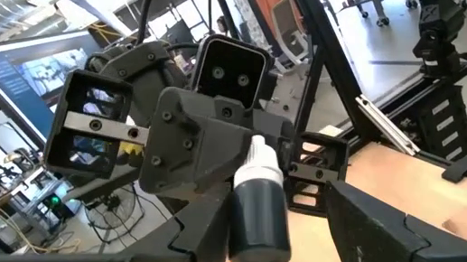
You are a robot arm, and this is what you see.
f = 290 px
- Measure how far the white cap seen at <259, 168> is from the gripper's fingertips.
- 0.016 metres.
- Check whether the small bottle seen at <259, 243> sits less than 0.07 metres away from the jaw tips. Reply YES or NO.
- YES.
